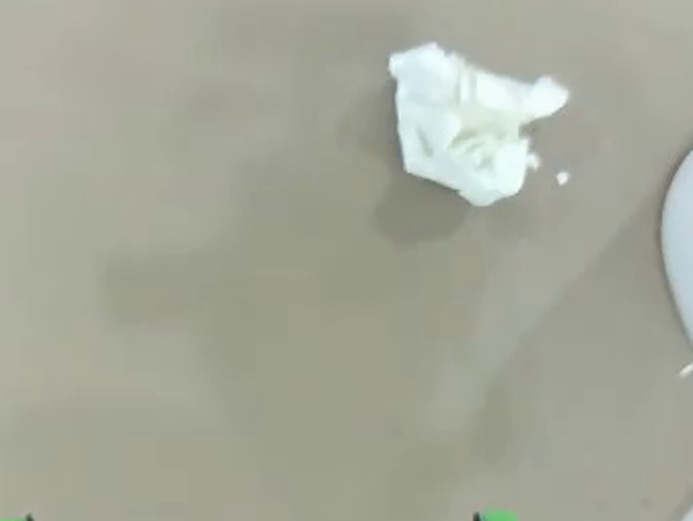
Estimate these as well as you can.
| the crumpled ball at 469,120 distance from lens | 11.2 inches |
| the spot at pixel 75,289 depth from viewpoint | 12.6 inches |
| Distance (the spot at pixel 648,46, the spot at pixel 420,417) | 7.9 inches |
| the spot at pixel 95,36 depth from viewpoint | 11.9 inches |
